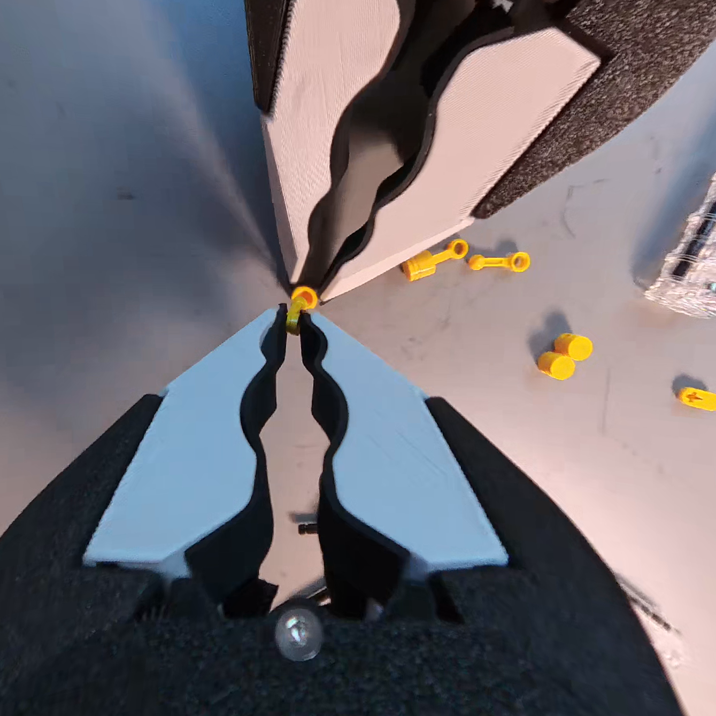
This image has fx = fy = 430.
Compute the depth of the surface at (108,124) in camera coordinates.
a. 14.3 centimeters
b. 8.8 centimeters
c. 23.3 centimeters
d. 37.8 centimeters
a.
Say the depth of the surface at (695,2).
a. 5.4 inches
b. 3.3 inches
b.
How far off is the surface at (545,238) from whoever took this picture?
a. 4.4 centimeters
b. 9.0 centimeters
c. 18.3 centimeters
c.
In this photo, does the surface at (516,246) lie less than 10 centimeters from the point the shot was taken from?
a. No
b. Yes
a.
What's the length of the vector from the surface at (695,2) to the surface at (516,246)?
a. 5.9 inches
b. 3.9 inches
b.
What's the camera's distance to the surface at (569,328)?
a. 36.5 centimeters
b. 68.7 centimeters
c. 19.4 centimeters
c.
